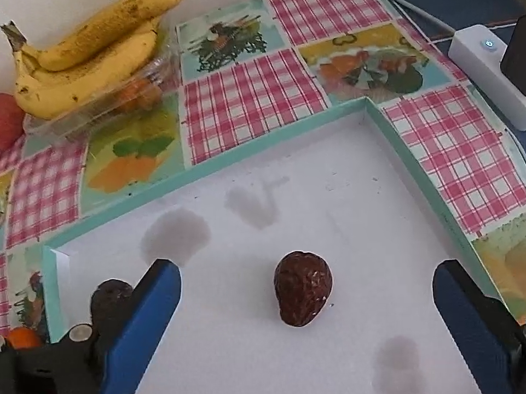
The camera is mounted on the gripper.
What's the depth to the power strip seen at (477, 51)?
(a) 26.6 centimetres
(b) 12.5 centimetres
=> (a) 26.6 centimetres
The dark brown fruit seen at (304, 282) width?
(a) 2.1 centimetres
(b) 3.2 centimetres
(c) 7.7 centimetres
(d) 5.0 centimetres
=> (b) 3.2 centimetres
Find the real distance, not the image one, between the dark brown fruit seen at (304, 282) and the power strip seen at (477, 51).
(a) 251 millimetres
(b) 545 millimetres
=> (a) 251 millimetres
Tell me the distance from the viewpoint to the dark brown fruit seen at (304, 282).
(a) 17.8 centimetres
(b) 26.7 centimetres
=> (a) 17.8 centimetres
